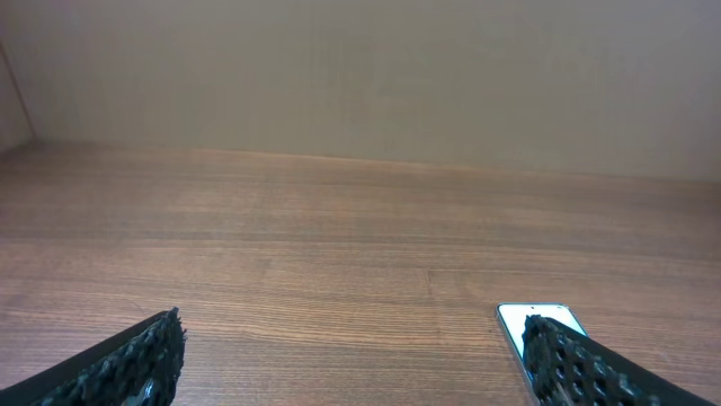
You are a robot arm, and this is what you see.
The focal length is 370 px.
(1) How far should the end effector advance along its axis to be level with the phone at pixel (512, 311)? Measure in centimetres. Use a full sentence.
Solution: To be level with the phone at pixel (512, 311), the gripper must still advance 18.4 cm.
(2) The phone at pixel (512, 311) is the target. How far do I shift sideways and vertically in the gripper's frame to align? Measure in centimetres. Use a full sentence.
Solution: It's 13.7 cm right and 16.2 cm down in the gripper's frame.
